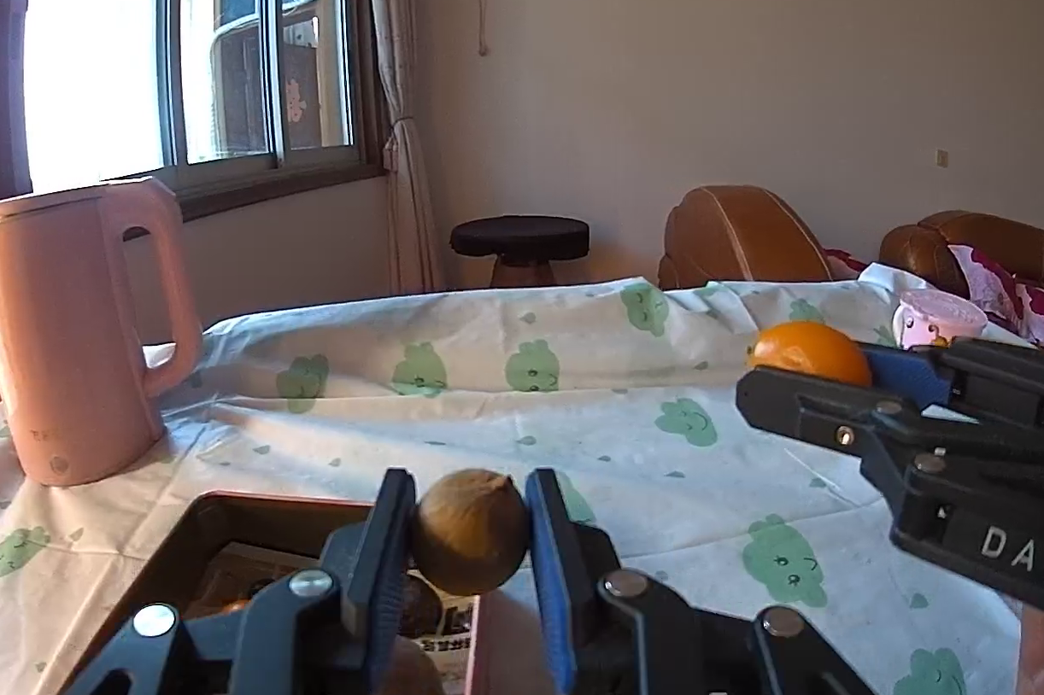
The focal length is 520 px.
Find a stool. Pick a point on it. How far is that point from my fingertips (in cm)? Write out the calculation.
Where the fingertips would meet: pixel (467, 488), depth ≈ 13.1 cm
Stool: pixel (518, 248), depth ≈ 207.0 cm
Ahead = object depth - fingertip depth = 207.0 - 13.1 = 193.9 cm
Right of the fingertips ≈ 19.9 cm
Down from the fingertips ≈ -45.7 cm
Straight-line distance = √(ahead² + right² + down²) = √(193.9² + 19.9² + (-45.7)²) = 200.2 cm
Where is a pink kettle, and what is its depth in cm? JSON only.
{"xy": [73, 332], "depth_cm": 29.3}
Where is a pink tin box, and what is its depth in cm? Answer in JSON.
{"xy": [266, 511], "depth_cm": 24.0}
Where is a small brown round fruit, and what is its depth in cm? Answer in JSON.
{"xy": [468, 528], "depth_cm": 9.9}
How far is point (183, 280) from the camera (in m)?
0.350
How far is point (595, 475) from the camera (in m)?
0.309
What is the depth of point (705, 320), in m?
0.437
